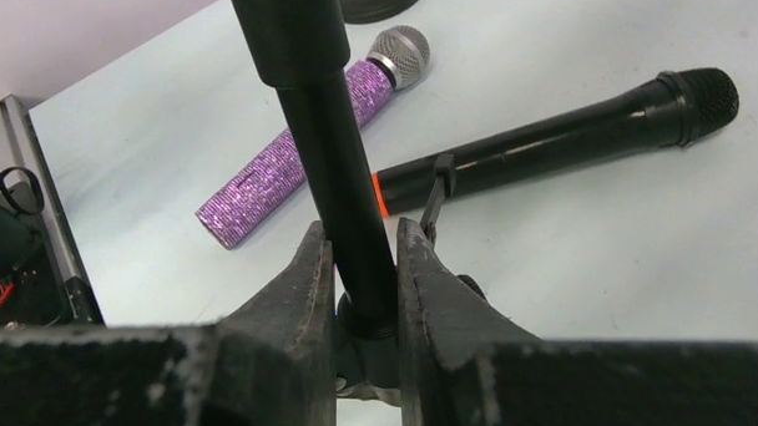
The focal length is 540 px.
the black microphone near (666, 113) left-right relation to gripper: right
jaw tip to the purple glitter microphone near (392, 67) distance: 311 mm
